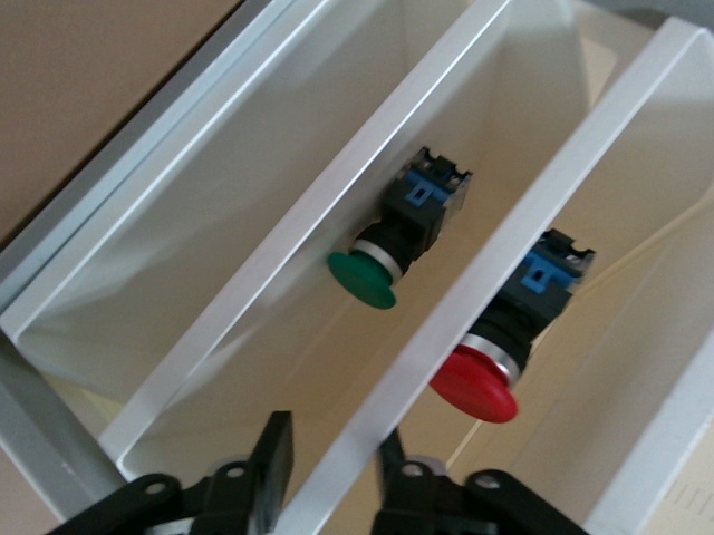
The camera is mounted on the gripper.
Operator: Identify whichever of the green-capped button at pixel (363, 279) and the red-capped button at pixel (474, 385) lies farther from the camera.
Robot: the green-capped button
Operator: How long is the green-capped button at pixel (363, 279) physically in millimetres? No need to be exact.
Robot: 36 mm
